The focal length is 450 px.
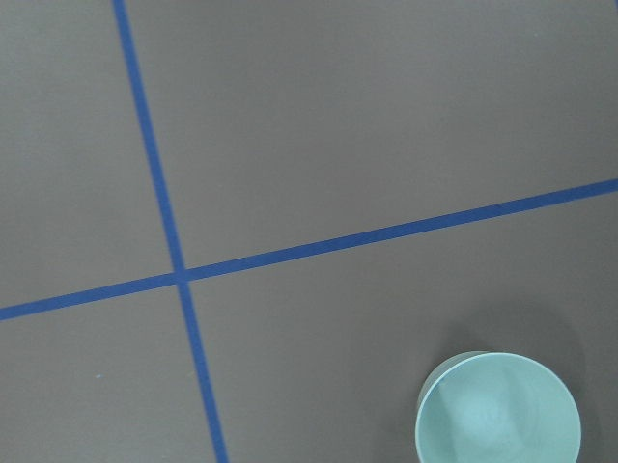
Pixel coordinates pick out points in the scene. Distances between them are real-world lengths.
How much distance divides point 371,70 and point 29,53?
0.287 m

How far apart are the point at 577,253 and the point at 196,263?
1.029 feet

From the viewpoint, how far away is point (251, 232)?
0.372m

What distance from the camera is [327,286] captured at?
37.1 centimetres

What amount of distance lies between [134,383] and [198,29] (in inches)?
11.83

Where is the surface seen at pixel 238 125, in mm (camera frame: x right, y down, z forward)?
(-58, -89, 371)

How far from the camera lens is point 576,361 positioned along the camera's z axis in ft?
1.204

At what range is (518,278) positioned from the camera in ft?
1.205

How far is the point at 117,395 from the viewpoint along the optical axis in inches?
14.82

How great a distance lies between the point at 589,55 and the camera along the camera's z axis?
363mm

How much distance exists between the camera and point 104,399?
377 millimetres

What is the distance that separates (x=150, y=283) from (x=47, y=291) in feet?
0.288

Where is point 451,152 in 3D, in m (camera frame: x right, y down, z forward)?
(0.117, -0.066, 0.367)

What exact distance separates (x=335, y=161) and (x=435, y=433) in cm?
23.8

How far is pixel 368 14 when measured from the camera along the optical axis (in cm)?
36.7

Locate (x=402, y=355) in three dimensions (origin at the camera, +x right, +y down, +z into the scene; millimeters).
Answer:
(77, 101, 371)

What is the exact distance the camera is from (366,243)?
0.370 meters

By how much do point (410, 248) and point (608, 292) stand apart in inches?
6.51
